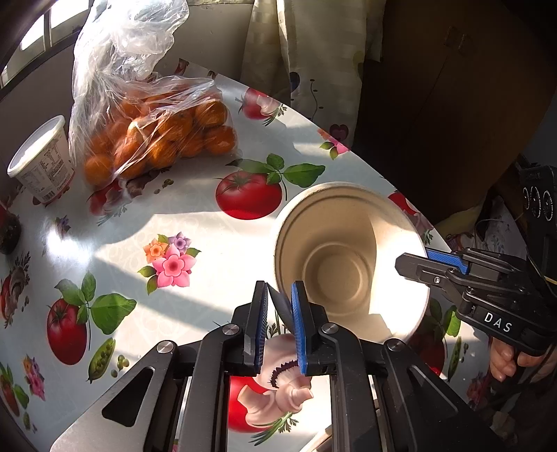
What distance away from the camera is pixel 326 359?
6.6cm

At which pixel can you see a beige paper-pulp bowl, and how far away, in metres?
(348, 264), 0.177 metres

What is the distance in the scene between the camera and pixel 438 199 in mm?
699

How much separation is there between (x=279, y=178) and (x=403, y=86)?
723 mm

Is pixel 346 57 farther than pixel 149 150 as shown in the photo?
Yes

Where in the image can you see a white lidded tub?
[42, 163]

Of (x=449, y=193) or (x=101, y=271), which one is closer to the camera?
(x=101, y=271)

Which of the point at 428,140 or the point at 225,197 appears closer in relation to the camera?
the point at 225,197

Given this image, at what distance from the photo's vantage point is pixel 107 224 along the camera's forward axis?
0.173 meters

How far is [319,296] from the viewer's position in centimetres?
16.5

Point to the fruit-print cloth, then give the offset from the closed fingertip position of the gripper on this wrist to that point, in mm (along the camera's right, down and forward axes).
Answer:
(195, 223), offset (-76, -45, 60)

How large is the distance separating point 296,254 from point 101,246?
0.627ft

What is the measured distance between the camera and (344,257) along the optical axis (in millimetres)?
178

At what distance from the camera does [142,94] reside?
0.170 meters

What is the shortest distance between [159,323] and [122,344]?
1.68 inches

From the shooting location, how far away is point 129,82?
14.7cm

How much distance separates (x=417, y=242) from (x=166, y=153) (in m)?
0.260

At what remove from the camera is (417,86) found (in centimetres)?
49.6

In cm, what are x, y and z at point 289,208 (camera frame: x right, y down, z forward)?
(0.9, -1.7, 14.2)

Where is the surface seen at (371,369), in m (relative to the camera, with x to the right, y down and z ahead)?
(0.036, 0.052, 0.064)
